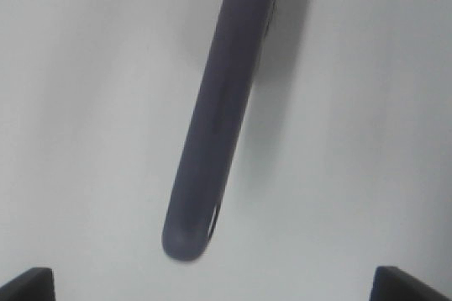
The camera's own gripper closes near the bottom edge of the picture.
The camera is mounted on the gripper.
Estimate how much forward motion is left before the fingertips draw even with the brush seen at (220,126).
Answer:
Close to 12.2 centimeters.
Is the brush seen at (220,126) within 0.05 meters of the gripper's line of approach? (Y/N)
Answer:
Y
